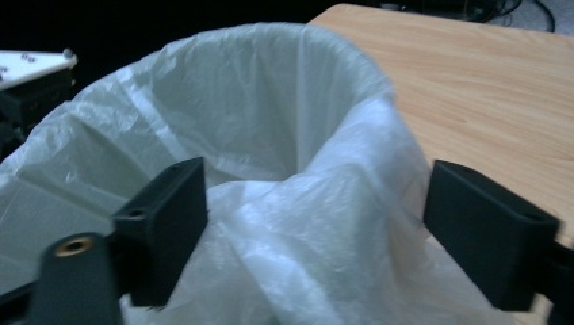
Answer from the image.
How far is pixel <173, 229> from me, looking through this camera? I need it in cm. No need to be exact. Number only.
7
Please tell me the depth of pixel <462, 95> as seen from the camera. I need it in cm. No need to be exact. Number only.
36
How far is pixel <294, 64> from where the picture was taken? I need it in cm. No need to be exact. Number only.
19
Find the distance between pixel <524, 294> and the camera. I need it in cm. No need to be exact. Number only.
6
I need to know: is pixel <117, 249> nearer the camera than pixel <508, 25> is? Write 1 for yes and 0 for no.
1
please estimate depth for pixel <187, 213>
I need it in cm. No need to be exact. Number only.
8
